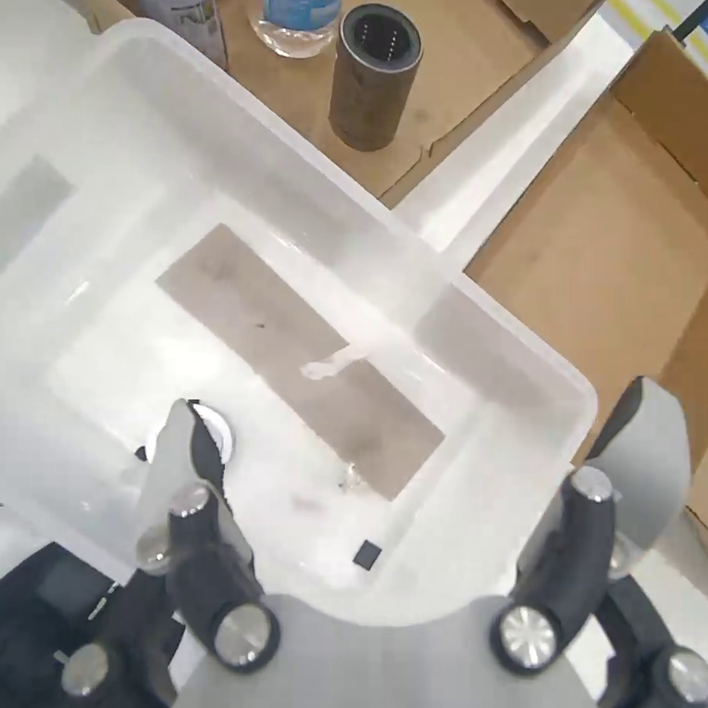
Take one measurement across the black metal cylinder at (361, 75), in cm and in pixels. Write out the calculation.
True span ≈ 4.9 cm
Opposite edges: (334, 72), (412, 83)
Span in the image = √((412 - 334)² + (83 - 72)²) = 79 px
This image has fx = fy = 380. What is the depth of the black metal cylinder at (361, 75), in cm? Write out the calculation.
Depth = focal length × true span / span in the image = 380 × 4.9 / 79 = 23.6 cm
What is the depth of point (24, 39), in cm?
22.1
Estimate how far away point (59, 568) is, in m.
0.210
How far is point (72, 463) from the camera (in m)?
0.211
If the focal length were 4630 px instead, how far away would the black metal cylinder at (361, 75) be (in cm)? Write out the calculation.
Depth = focal length × true span / span in the image = 4630 × 4.9 / 79 = 287.2 cm
